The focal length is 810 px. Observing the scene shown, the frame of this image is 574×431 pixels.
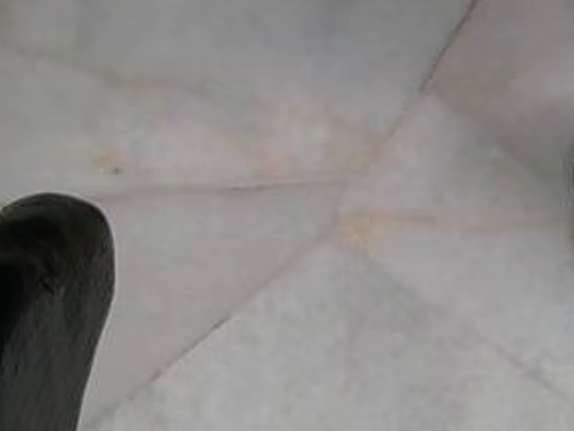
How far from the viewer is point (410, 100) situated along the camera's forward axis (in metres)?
0.637

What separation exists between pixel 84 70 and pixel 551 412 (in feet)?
1.591

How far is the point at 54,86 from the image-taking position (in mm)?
705

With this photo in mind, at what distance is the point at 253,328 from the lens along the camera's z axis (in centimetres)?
70.2

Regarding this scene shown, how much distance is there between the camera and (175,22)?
66.9 cm

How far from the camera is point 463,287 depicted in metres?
0.653

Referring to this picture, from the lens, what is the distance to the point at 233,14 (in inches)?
25.86

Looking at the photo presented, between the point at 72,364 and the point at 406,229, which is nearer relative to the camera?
the point at 72,364

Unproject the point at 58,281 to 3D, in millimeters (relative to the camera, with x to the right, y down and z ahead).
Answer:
(-23, 7, 81)

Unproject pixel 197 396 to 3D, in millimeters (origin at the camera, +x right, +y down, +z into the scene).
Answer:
(-79, 161, 725)

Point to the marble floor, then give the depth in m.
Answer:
(247,54), 0.660 m

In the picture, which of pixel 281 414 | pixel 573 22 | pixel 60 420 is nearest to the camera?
pixel 60 420

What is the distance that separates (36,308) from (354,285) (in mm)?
605

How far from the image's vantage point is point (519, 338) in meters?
0.650

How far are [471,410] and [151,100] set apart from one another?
0.373 m

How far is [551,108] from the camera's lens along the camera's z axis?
61.4cm

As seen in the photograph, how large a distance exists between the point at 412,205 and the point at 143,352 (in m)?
0.275

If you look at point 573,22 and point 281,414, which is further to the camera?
point 281,414
